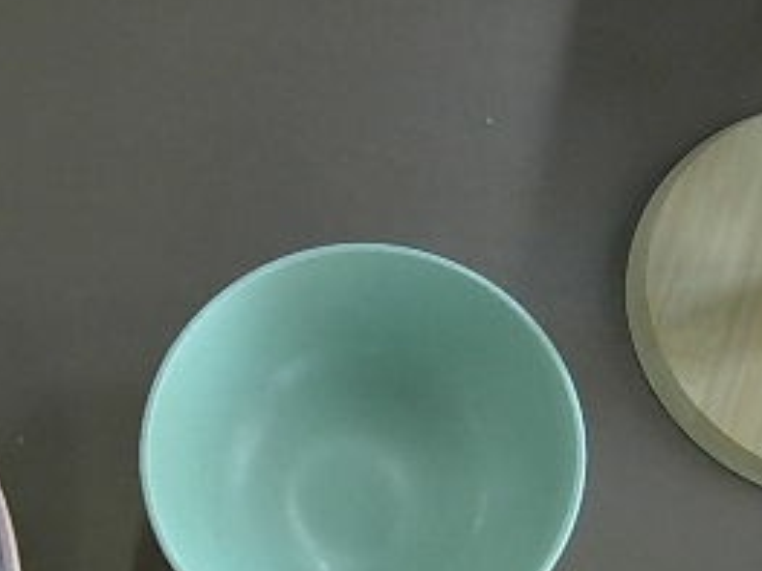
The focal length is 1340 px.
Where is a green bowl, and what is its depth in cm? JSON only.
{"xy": [360, 442], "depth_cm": 44.9}
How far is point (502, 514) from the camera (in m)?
0.42
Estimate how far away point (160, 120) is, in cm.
49.7
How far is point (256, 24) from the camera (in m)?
0.51
